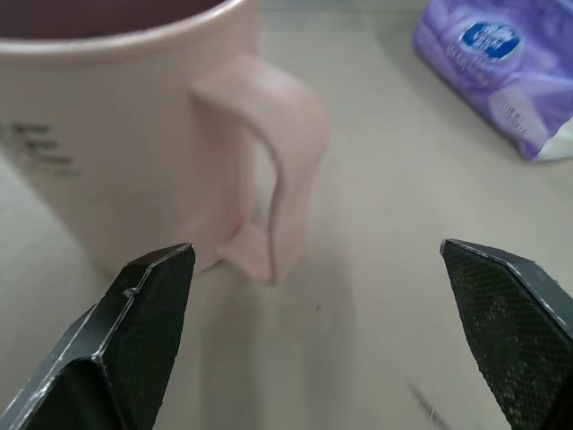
real distance the point at (x=199, y=149) to the point at (x=543, y=51) = 216 mm
sensor-to-point at (x=543, y=51) distance = 200 mm
distance from the point at (x=150, y=100) to the point at (x=12, y=159) = 39 mm
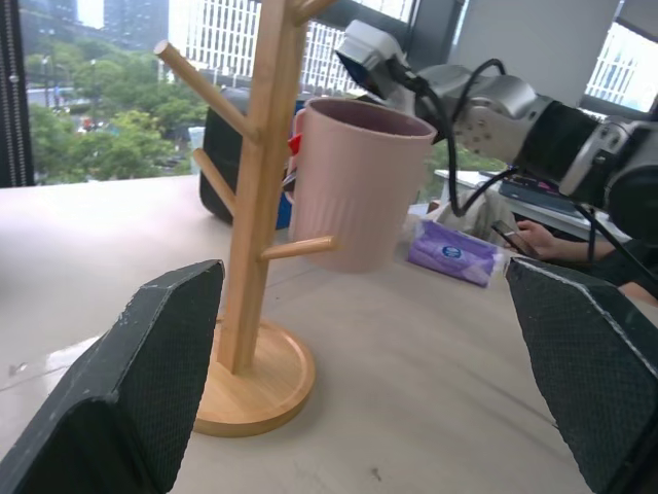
real distance the point at (x=472, y=148) to the point at (x=275, y=392) = 264 mm
sensor-to-point at (x=275, y=392) distance = 290 mm
distance from the point at (x=357, y=130) to the point at (x=230, y=399) = 196 mm
